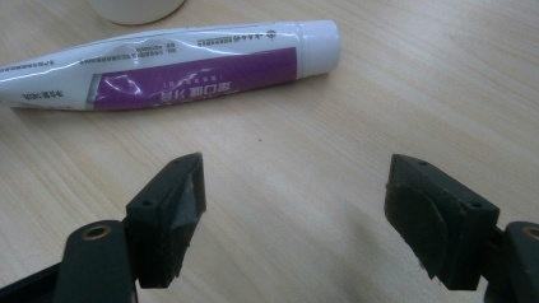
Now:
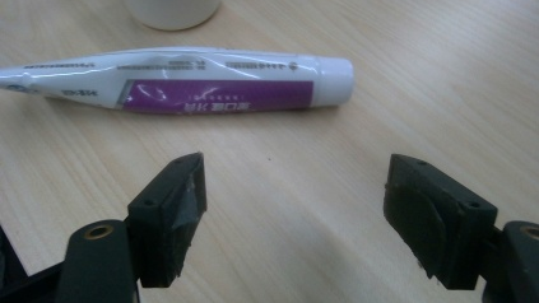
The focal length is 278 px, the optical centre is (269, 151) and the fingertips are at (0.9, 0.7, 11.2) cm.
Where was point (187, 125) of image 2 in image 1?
[167, 117]
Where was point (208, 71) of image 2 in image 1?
[180, 54]
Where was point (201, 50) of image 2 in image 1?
[169, 31]
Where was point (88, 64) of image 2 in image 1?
[47, 62]
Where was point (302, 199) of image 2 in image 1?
[301, 177]
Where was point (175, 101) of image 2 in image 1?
[150, 92]
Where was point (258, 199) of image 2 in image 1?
[252, 184]
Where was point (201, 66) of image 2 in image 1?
[172, 49]
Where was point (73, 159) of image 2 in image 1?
[47, 169]
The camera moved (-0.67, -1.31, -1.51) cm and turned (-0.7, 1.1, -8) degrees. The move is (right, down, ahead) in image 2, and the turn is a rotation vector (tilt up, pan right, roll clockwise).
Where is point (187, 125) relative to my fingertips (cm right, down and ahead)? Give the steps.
In image 1: (167, 117)
Lens distortion: small
Without the rotation = (167, 117) rotated by (0.7, -1.1, 8) degrees = (167, 99)
Disparity in y = 99 − 125 = -26 px
Pixels from centre = 99 − 151 = -52 px
Depth = (focal length × move down − pixels from centre × move ahead) / disparity = (278 × (-1.31) − (-52) × (-1.51)) / (-26) = (-364.18 − 78.52) / (-26) = -442.7 / (-26) = 17.0 cm
Right of the camera = (x − centre x) × depth / focal length = (187 − 269) × 17.0 / 278 = -5.0 cm
Down from the camera = (y − centre y) × depth / focal length = (125 − 151) × 17.0 / 278 = -1.6 cm
Offset = (right, down, depth) − fingertips = (-5.0, -1.6, 17.0) − (0.9, 0.7, 11.2) = (-5.9, -2.3, 5.8) cm
Is that point where the fingertips would close? no
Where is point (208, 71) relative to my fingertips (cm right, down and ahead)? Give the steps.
In image 1: (180, 54)
Lens distortion: small
Without the rotation = (180, 54) rotated by (0.7, -1.1, 8) degrees = (188, 38)
Disparity in y = 38 − 71 = -33 px
Pixels from centre = 38 − 151 = -113 px
Depth = (focal length × move down − pixels from centre × move ahead) / disparity = (278 × (-1.31) − (-113) × (-1.51)) / (-33) = (-364.18 − 170.63) / (-33) = -534.81 / (-33) = 16.2 cm
Right of the camera = (x − centre x) × depth / focal length = (208 − 269) × 16.2 / 278 = -3.6 cm
Down from the camera = (y − centre y) × depth / focal length = (71 − 151) × 16.2 / 278 = -4.7 cm
Offset = (right, down, depth) − fingertips = (-3.6, -4.7, 16.2) − (0.9, 0.7, 11.2) = (-4.5, -5.4, 5.0) cm
Is that point where the fingertips would close? no
